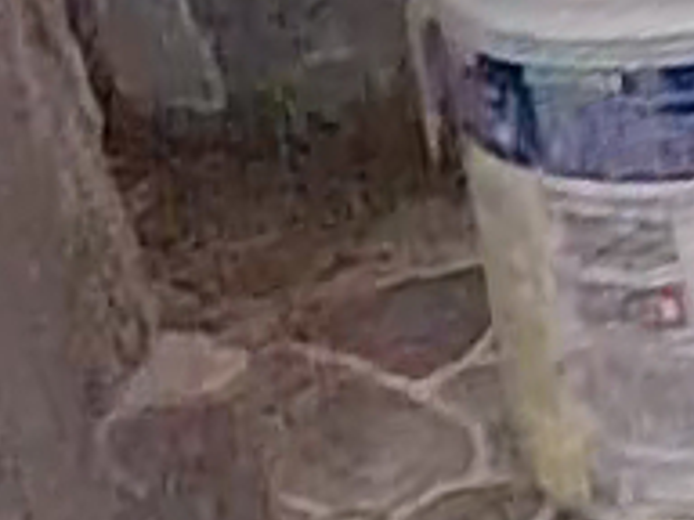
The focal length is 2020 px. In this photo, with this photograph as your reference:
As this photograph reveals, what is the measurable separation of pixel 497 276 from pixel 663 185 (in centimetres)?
9.7

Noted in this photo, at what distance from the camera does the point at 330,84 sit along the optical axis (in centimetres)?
97.4

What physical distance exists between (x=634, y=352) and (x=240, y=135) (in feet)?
1.384

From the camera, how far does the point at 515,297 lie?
2.166 ft

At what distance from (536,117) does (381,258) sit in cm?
27.0

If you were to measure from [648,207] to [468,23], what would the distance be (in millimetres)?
75

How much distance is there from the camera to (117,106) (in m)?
0.957

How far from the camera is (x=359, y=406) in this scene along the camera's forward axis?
0.750 m

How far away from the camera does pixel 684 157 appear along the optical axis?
0.580m

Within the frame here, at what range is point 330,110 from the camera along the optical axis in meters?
0.991

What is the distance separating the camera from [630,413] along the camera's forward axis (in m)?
0.625

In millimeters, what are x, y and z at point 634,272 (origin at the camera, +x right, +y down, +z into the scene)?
(85, 4, 601)

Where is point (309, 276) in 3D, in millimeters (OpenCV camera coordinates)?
(-16, 7, 853)

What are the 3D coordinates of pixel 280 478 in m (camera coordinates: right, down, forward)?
(-0.024, 0.078, 0.721)

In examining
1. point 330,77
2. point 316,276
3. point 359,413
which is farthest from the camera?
point 330,77

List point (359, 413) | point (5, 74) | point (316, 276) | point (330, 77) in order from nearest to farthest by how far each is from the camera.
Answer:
1. point (5, 74)
2. point (359, 413)
3. point (316, 276)
4. point (330, 77)

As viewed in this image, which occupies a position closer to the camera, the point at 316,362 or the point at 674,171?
the point at 674,171

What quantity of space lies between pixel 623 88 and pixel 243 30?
0.382 meters

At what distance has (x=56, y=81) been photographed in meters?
0.553

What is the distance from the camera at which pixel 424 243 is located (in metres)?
0.854

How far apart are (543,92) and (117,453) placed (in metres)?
0.160

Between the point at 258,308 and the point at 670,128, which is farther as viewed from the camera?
the point at 258,308
